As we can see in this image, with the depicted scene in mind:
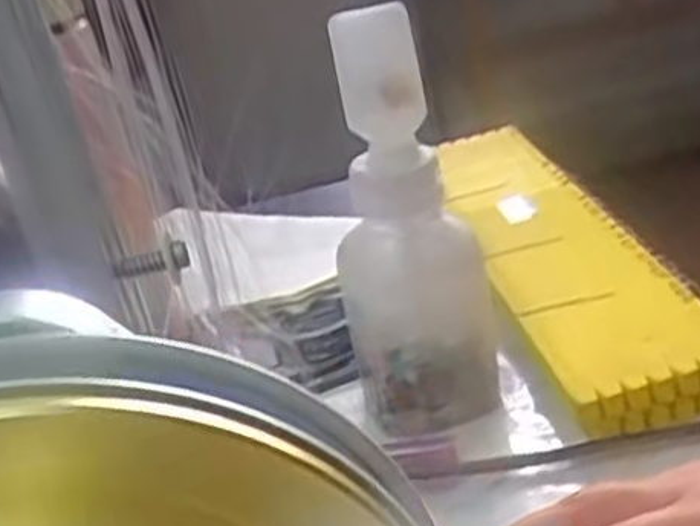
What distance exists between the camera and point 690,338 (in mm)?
452

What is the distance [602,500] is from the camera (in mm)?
323

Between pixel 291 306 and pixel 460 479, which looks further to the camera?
pixel 291 306

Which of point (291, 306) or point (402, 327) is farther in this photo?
point (291, 306)

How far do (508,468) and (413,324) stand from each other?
7.2 cm

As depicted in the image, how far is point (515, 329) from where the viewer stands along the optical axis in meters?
0.47

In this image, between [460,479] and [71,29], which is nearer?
[460,479]

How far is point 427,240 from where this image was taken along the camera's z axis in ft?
1.44

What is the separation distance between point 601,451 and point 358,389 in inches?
5.32

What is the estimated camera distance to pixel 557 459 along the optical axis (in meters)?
0.42

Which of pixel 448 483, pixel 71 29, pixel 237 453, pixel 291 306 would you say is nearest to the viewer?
pixel 237 453

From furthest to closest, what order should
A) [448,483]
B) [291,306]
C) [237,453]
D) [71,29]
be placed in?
[291,306], [71,29], [448,483], [237,453]

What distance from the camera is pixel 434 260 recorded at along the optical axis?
0.44 metres

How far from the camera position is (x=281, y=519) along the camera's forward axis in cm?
14.9

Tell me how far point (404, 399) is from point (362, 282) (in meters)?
0.06

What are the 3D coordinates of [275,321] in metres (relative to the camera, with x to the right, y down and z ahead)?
(-0.039, 0.031, 0.546)

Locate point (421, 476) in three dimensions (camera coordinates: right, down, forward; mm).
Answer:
(29, 87, 423)

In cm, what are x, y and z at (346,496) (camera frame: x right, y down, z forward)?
(0.0, 3.4, 15.1)

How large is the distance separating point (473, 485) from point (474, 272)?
0.09 meters

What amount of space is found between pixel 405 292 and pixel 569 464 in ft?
0.33

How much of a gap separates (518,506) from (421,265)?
107 millimetres

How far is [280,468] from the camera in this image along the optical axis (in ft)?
0.48

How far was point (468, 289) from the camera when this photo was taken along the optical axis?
448 mm
